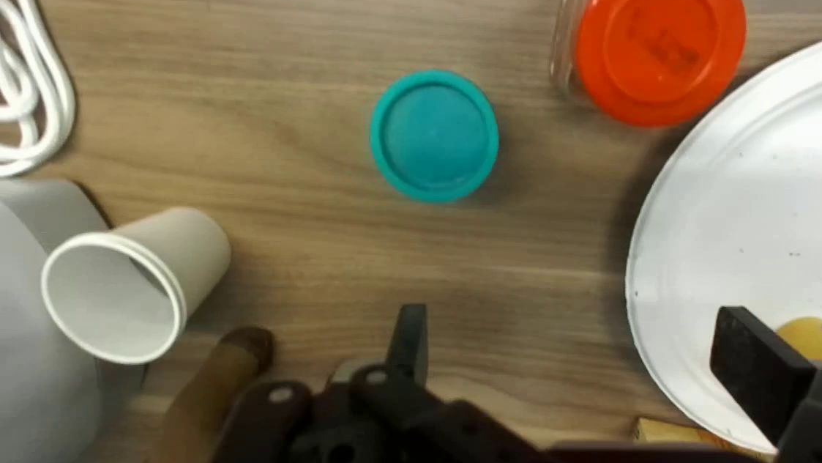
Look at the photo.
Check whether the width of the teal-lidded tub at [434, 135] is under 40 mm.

no

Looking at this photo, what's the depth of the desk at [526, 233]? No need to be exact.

0.28 m

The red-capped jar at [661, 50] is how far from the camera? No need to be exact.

0.14 m

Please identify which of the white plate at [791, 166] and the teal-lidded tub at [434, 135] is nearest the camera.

the teal-lidded tub

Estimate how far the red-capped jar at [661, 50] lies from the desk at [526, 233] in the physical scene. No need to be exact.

0.14 m

